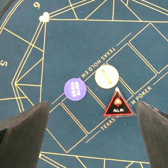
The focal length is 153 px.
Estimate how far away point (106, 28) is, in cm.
31.8
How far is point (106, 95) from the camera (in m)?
0.315
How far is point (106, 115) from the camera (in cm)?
31.4
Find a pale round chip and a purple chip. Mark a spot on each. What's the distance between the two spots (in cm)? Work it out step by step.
Pale round chip: at (106, 76), depth ≈ 31.2 cm
Purple chip: at (75, 89), depth ≈ 31.9 cm
Difference across the image ≈ 7.0 cm
Depth difference = 31.9 − 31.2 = 0.7 cm
Straight-line distance = √(difference across the image² + depth difference²) = √(7.0² + 0.7²) = 7.0 cm
